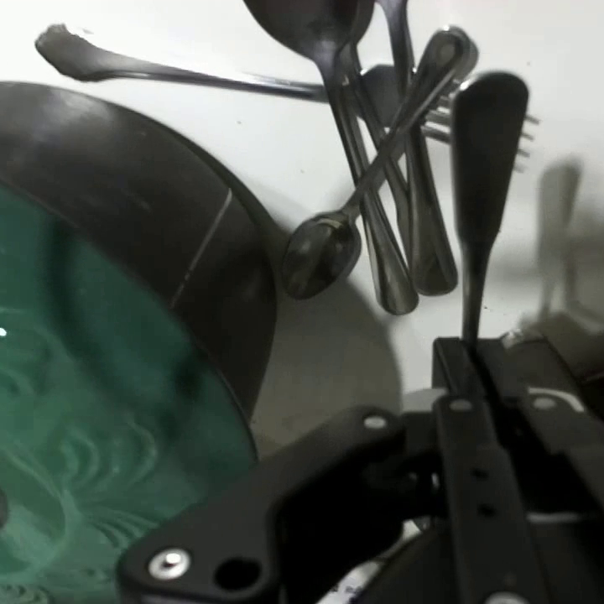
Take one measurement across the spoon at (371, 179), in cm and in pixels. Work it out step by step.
Actual span ≈ 13.0 cm
Edges: (290, 295), (470, 41)
Apparent span = sqrt((470 - 290)^2 + (295 - 41)^2) = 311 px
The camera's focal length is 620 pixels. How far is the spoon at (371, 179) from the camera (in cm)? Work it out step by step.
Depth = focal length * actual span / apparent span = 620 * 13.0 / 311 = 25.9 cm
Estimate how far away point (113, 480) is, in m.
0.18
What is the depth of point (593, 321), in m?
0.29
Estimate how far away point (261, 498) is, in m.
0.10
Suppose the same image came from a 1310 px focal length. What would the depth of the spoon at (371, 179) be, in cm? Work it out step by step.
Depth = focal length * actual span / apparent span = 1310 * 13.0 / 311 = 54.8 cm
